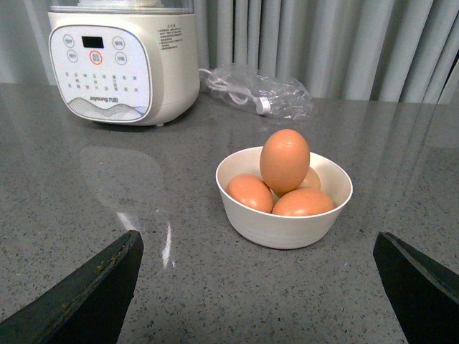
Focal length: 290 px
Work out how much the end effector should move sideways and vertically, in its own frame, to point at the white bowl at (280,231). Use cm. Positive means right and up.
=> [+3.0, -7.5]
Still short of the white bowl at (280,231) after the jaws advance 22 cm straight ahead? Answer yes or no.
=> no
